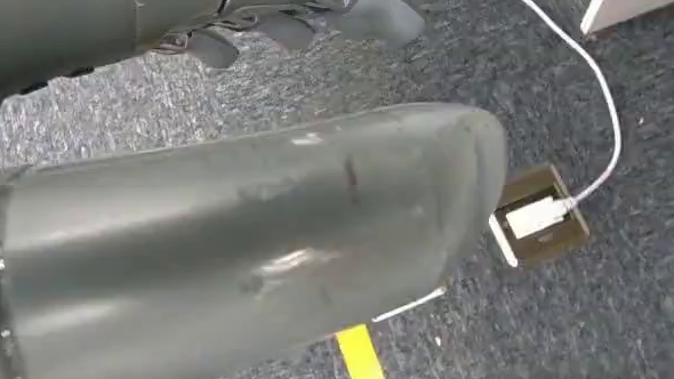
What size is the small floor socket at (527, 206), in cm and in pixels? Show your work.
Physical span ≈ 12.1 cm
Opposite edges: (514, 178), (553, 257)
Apparent span = √((553 - 514)² + (257 - 178)²) = 88 px
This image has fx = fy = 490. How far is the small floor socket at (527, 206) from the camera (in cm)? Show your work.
Depth = focal length · physical span / apparent span = 490 · 12.1 / 88 = 67.4 cm
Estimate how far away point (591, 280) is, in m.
0.673
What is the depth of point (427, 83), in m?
0.764
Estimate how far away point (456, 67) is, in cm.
76.3
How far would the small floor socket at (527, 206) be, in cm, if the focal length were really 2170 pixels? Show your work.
Depth = focal length · physical span / apparent span = 2170 · 12.1 / 88 = 298.4 cm
